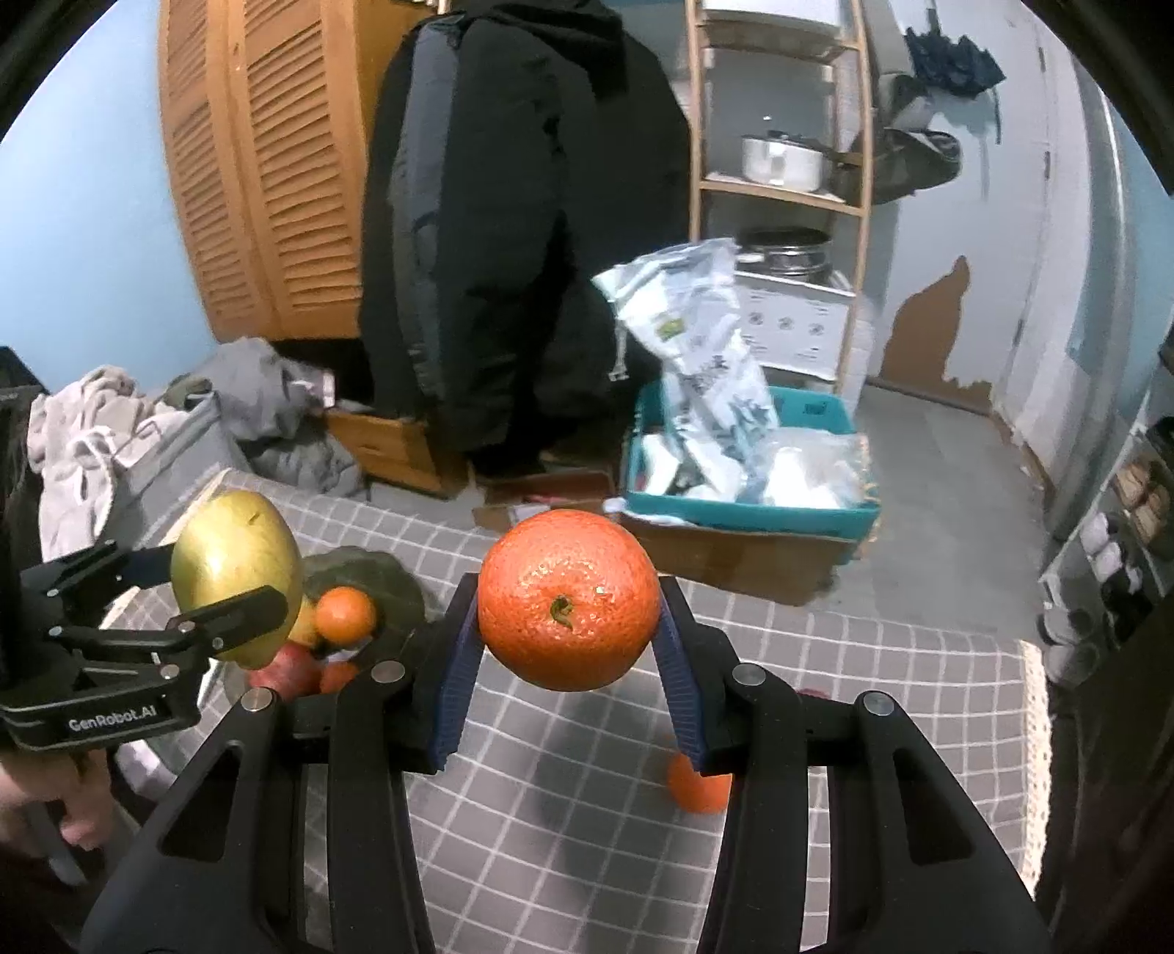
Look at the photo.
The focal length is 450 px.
Determine which object is narrower in real life: the small orange at x=344, y=614 or the larger orange at x=569, y=591.
larger orange

Which way across the photo must the small orange at x=344, y=614 be dragged so that it reaches the larger orange at x=569, y=591? Answer right or left.
right

In image coordinates, is the red apple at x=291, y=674 located right or left of the larger orange at x=569, y=591?
left

Is the small orange at x=344, y=614 closer to the camera than the larger orange at x=569, y=591? Answer closer if so, farther if not.
farther

To get the red apple over to the larger orange at x=569, y=591, would it have to move closer to the camera or farther from the camera?
closer

